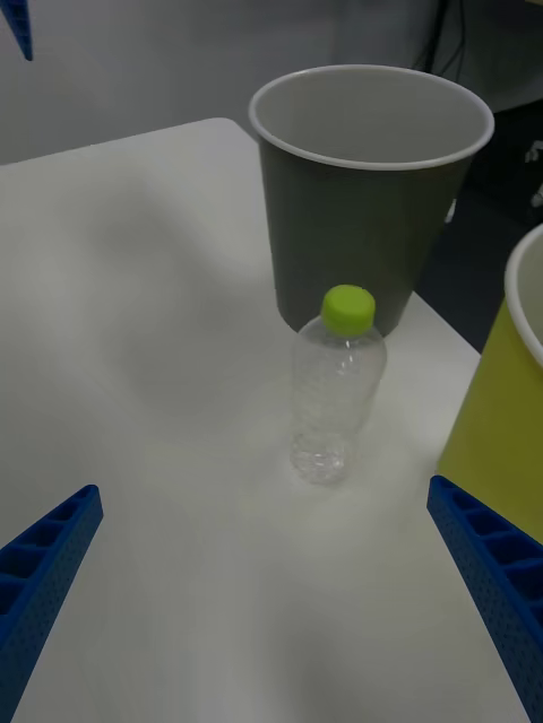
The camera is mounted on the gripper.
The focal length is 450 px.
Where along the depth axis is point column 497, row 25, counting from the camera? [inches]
Around 83.3 inches
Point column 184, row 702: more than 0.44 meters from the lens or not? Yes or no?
No
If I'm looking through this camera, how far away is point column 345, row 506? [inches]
Around 15.6 inches
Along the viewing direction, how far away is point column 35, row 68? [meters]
Around 1.358 meters
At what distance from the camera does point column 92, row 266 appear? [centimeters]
Around 61.1 centimeters
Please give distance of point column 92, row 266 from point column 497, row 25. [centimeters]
Around 251.4 centimeters
